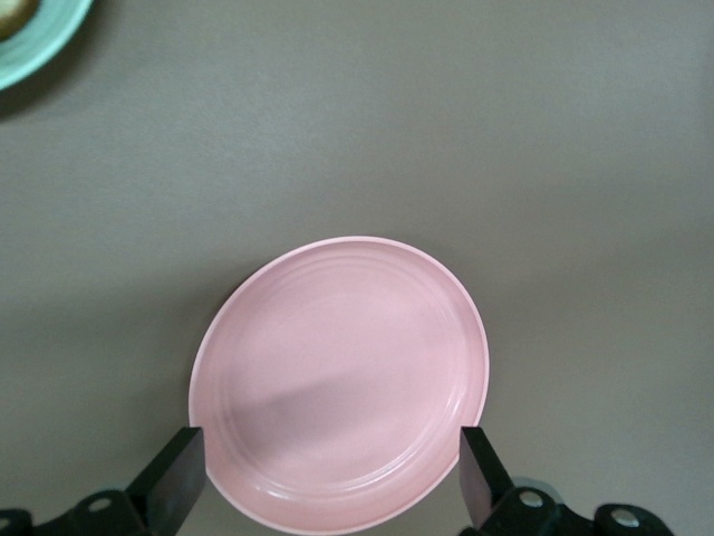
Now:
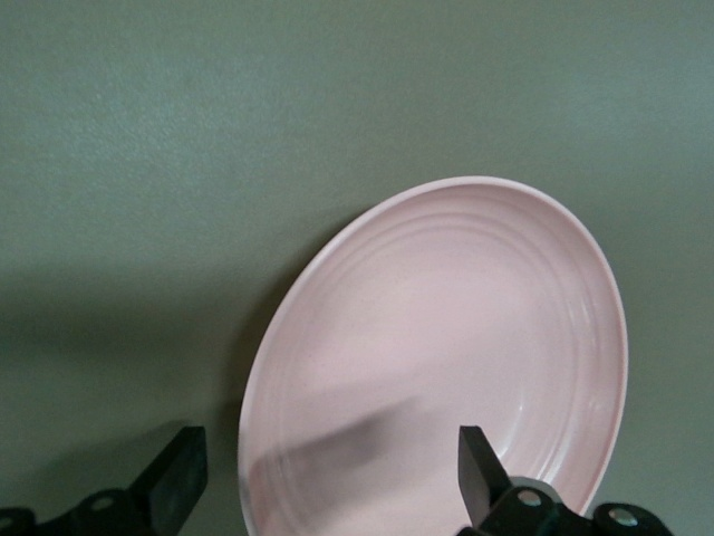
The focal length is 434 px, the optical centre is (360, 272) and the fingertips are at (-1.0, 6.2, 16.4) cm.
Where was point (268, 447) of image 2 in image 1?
[215, 411]
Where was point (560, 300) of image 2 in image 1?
[436, 309]
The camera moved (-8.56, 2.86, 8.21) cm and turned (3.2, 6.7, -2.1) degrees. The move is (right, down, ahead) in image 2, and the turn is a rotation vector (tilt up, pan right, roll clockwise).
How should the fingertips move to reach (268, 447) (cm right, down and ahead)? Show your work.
In image 1: (215, 411)
Lens distortion: small
Corrected for the turn = (215, 411) rotated by (-3.2, -6.7, 2.1) degrees = (146, 439)
Parallax in x = 146 - 268 = -122 px
Pixels from centre = 146 - 360 = -214 px
Depth = (focal length * move right - pixels from centre * move ahead) / parallax = (434 * (-8.56) - (-214) * 8.21) / (-122) = (-3715.04 - (-1756.94)) / (-122) = -1958.1 / (-122) = 16.1 cm
Right of the camera = (x - centre x) * depth / focal length = (268 - 360) * 16.1 / 434 = -3.4 cm
Down from the camera = (y - centre y) * depth / focal length = (447 - 272) * 16.1 / 434 = 6.5 cm
Offset = (right, down, depth) - fingertips = (-3.4, 6.5, 16.1) - (-1.0, 6.2, 16.4) = (-2.4, 0.3, -0.3) cm
Is that point where the fingertips would close? maybe
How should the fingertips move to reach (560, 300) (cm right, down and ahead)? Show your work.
In image 1: (436, 309)
Lens distortion: small
Corrected for the turn = (436, 309) rotated by (-3.2, -6.7, 2.1) degrees = (383, 335)
Parallax in x = 383 - 560 = -177 px
Pixels from centre = 383 - 360 = 23 px
Depth = (focal length * move right - pixels from centre * move ahead) / parallax = (434 * (-8.56) - 23 * 8.21) / (-177) = (-3715.04 - 188.83) / (-177) = -3903.87 / (-177) = 22.1 cm
Right of the camera = (x - centre x) * depth / focal length = (560 - 360) * 22.1 / 434 = 10.2 cm
Down from the camera = (y - centre y) * depth / focal length = (300 - 272) * 22.1 / 434 = 1.4 cm
Offset = (right, down, depth) - fingertips = (10.2, 1.4, 22.1) - (-1.0, 6.2, 16.4) = (11.2, -4.8, 5.7) cm
Is that point where the fingertips would close? no
